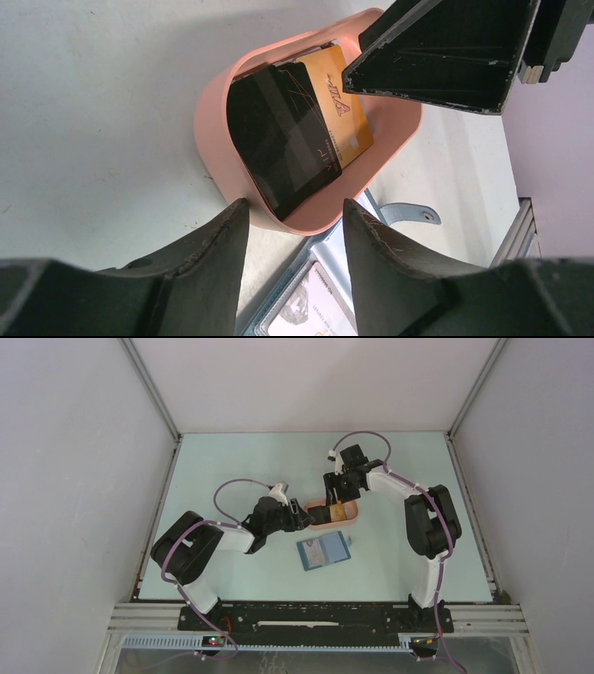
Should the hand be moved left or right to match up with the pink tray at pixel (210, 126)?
Left
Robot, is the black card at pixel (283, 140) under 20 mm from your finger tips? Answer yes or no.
No
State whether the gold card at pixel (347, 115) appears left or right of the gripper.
Right
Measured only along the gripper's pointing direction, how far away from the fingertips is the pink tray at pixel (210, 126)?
25 mm
